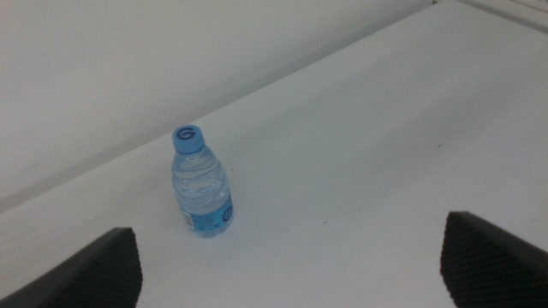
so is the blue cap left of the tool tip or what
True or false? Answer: true
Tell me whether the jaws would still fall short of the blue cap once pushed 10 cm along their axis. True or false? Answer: true
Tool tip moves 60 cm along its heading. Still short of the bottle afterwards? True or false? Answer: false
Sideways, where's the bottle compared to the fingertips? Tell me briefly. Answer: Maybe 8.5 cm left.
